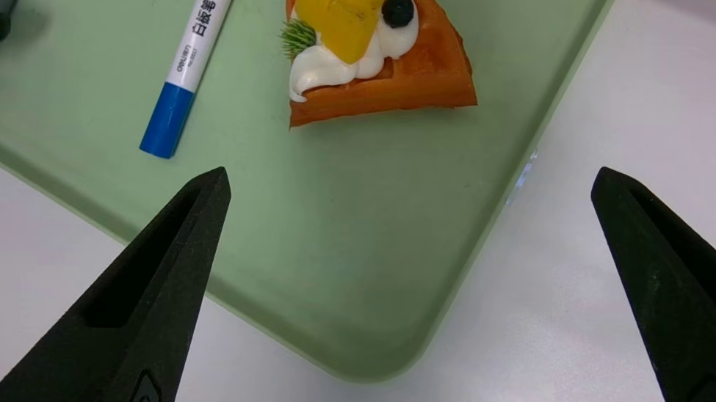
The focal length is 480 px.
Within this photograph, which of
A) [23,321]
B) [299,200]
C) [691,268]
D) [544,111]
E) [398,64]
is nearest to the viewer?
[691,268]

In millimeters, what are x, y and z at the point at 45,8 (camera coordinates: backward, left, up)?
(-283, 184, 114)

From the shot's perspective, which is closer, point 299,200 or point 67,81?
point 299,200

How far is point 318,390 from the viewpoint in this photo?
0.239 metres

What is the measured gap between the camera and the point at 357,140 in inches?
9.48

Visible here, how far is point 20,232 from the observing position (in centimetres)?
28.0

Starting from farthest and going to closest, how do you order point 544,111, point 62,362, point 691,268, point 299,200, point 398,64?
point 299,200, point 544,111, point 398,64, point 691,268, point 62,362

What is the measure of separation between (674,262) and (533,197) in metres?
0.142

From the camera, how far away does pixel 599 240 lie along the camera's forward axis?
0.216 metres

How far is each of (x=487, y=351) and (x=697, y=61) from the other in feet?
0.538

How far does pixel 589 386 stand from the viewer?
21.3 cm

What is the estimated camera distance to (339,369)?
0.776 ft

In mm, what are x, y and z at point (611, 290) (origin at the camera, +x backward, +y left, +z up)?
(-214, -116, -41)

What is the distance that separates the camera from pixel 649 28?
0.711ft

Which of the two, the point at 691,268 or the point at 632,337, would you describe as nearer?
the point at 691,268

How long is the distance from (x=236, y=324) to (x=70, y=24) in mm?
199

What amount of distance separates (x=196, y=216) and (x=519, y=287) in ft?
0.555

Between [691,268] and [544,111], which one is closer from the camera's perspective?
[691,268]

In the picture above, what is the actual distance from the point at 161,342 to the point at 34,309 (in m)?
0.251

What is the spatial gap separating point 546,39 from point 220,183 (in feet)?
0.593

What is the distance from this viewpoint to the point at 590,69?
22.1cm

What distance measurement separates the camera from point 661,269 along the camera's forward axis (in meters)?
0.087

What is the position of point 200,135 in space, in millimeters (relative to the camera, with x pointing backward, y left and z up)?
(-258, 84, 35)
